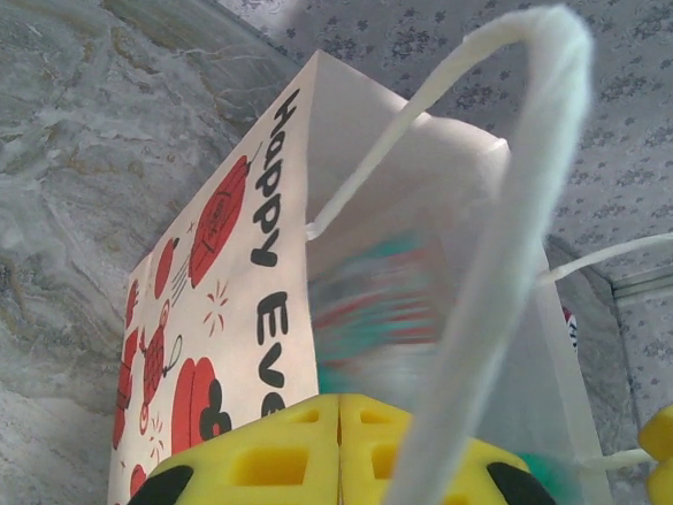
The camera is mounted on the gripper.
Looking at this photo, what's the depth of the spot at column 46, row 356? Roughly is fine. Say it as you would aloud.
thirty centimetres
Which one is more distant from the lens: the spot at column 175, row 361 or the spot at column 146, row 27?
the spot at column 146, row 27
Quick one: how much further out is the spot at column 143, row 36 than the spot at column 184, row 476? Roughly is fine. Say it as you would aloud.
thirty-seven centimetres
What's the distance to the spot at column 643, row 75 from the camera position? Roughly is fine. Say it as you would aloud.
fifty-three centimetres
Tell me the distance between the camera and the spot at column 158, row 20. Roughly is fine. Say it as you would aloud.
forty-four centimetres
